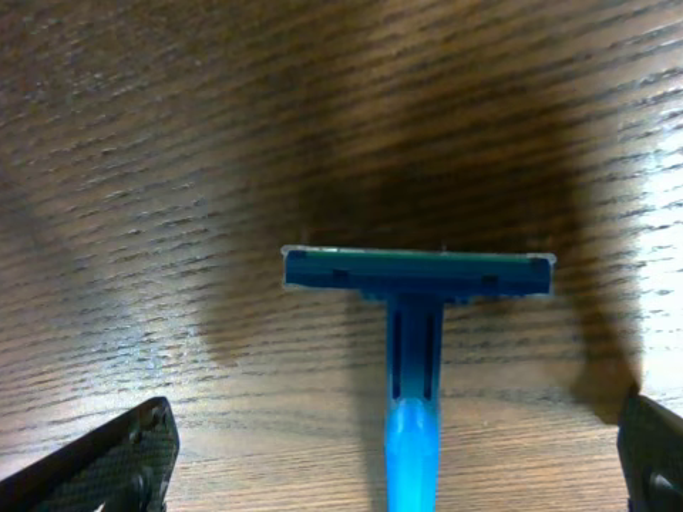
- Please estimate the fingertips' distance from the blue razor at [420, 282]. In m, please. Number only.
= 0.04
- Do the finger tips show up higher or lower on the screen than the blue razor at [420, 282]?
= lower
